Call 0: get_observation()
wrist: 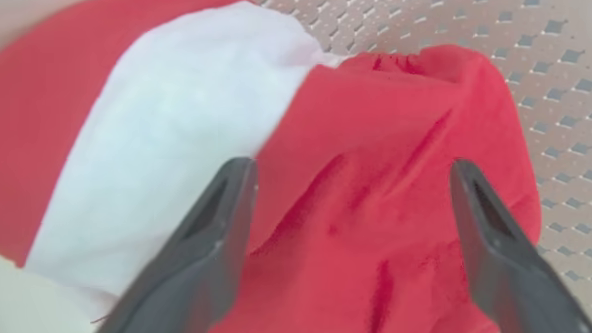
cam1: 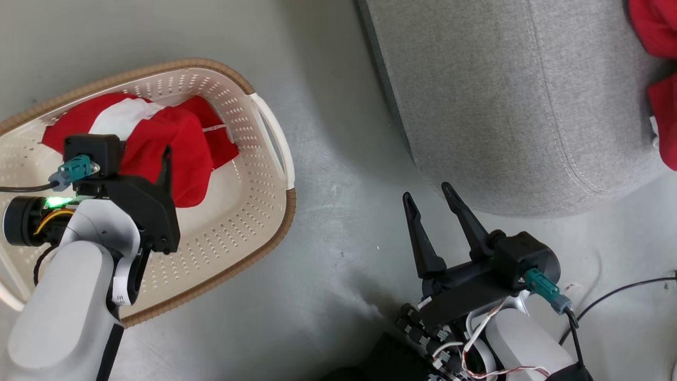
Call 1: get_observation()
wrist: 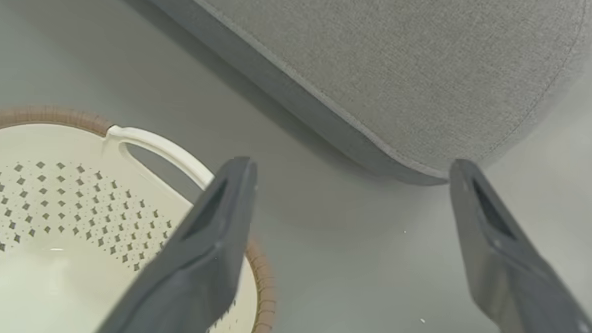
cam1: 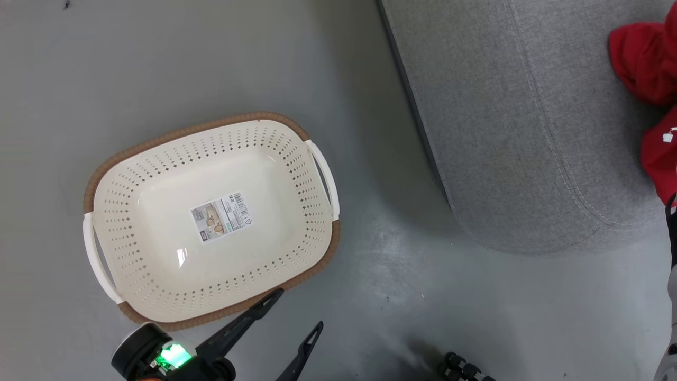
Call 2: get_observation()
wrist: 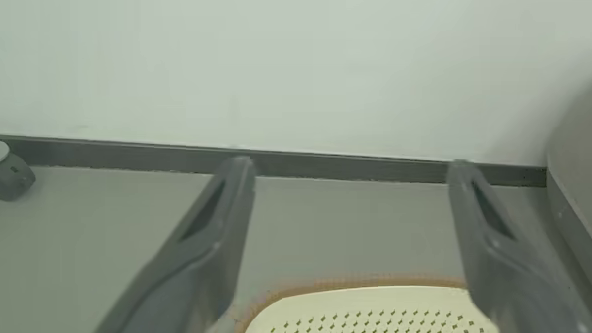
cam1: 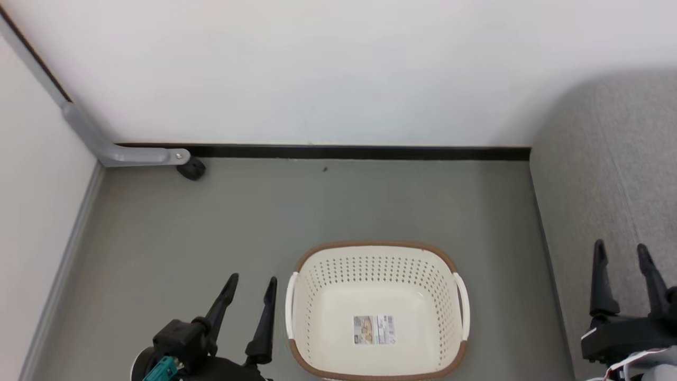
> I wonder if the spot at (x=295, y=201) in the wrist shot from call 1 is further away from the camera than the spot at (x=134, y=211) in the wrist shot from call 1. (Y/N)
Y.
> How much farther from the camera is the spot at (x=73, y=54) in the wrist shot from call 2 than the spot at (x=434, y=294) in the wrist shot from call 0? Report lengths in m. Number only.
0.49
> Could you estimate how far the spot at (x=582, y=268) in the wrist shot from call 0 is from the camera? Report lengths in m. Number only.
0.21
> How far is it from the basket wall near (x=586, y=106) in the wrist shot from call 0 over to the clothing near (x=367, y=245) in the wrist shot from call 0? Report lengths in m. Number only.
0.12
